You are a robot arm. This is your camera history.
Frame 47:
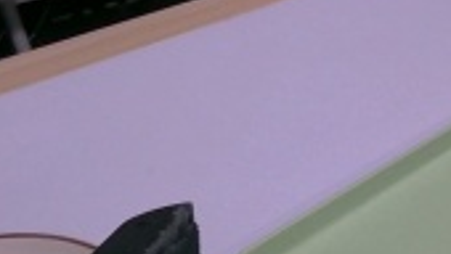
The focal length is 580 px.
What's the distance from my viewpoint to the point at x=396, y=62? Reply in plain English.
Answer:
Estimated at 16.9 in.
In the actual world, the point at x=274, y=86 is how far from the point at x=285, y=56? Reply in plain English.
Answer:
About 1.7 in.
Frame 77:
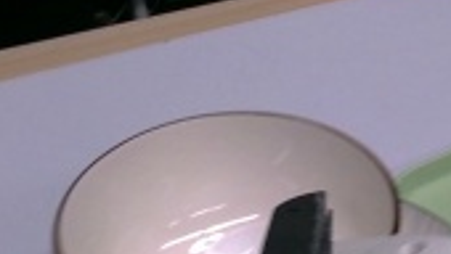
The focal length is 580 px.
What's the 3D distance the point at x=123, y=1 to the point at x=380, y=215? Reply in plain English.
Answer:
Estimated: 67.0 in.
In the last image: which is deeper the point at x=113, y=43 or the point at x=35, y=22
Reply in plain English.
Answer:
That's the point at x=35, y=22.
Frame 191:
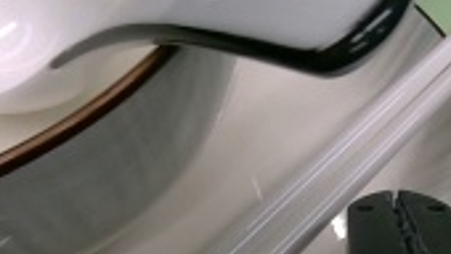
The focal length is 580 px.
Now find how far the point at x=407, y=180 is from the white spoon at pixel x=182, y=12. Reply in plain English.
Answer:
Looks like 3.0 in.
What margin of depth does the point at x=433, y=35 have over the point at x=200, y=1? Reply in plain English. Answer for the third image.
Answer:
It's 2.4 in deeper.
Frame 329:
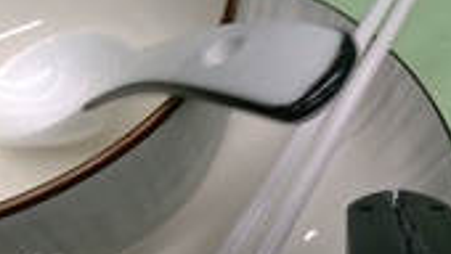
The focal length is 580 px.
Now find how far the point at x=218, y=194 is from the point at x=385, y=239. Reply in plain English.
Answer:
Best guess: 3.6 in.
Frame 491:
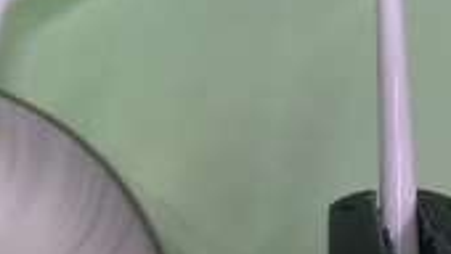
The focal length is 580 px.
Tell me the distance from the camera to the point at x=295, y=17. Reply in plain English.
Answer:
Roughly 8.3 in.
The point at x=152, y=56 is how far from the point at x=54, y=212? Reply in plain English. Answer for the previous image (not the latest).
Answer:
Around 1.3 in.
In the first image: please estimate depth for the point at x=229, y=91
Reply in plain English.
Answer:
Estimated at 16.4 in.
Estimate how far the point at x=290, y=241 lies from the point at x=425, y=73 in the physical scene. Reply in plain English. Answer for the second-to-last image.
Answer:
Around 3.3 in.
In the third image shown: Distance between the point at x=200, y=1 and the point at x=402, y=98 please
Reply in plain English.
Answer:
They're about 2.8 in apart.
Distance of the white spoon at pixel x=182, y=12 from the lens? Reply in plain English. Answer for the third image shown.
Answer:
The depth is 2.8 in.
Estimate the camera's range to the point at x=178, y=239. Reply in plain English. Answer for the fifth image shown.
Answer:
Approximately 6.4 in.
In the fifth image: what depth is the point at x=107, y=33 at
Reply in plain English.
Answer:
The depth is 8.3 in.
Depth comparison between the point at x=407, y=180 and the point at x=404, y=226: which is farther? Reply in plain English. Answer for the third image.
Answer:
The point at x=407, y=180 is the farther one.
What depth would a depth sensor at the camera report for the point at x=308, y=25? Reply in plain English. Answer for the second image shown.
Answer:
Somewhere near 19.5 in.
